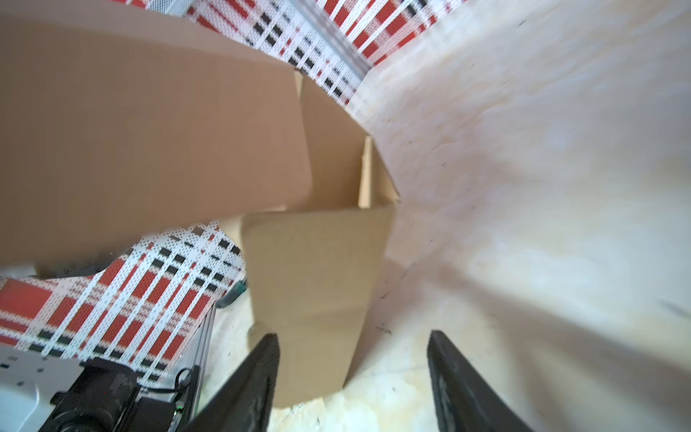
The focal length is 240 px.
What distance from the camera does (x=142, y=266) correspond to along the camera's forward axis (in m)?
0.586

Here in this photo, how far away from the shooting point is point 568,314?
0.099 metres

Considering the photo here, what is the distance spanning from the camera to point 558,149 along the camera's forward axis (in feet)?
0.450

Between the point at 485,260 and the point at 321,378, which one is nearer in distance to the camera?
the point at 485,260

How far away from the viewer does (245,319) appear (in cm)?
39.9

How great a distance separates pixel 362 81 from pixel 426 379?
66.6cm

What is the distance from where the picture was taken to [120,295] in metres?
0.579

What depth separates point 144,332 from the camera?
60.9 cm

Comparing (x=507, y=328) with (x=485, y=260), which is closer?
(x=507, y=328)

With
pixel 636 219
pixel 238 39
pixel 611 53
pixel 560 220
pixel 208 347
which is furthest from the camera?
pixel 238 39

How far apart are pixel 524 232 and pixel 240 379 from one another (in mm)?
141

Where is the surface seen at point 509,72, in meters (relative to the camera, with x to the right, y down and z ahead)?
(0.135, -0.109, 0.205)

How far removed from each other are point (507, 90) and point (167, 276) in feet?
2.488

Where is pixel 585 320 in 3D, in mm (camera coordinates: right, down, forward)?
(91, 40, 94)

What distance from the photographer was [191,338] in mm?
651

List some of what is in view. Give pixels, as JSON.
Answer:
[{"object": "box", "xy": [317, 269]}]

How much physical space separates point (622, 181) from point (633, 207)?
0.014m

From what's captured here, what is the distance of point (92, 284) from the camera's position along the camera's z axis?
1.825 feet
